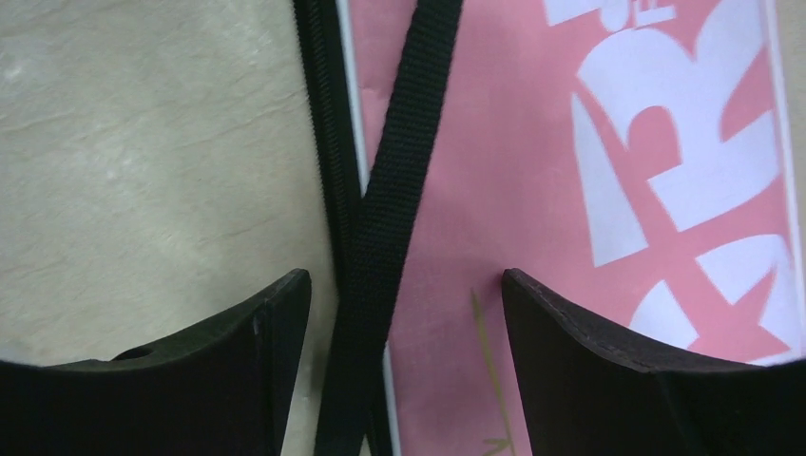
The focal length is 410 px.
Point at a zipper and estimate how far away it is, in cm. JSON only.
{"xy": [317, 26], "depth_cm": 13.0}
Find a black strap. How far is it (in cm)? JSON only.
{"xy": [390, 203], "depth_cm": 14.1}
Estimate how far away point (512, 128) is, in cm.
14.4
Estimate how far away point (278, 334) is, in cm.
11.2
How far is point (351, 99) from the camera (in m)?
0.13
